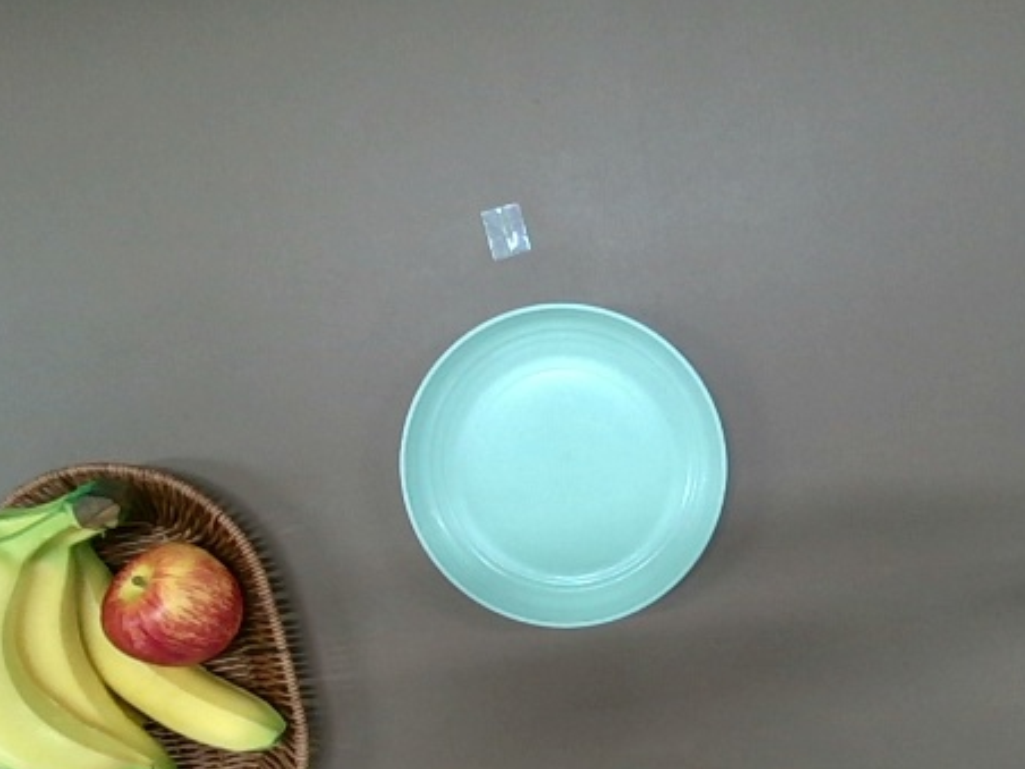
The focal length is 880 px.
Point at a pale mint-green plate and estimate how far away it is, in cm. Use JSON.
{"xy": [563, 452], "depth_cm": 55.0}
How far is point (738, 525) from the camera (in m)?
0.558
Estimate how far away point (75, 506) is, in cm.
49.6
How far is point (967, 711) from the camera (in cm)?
57.2
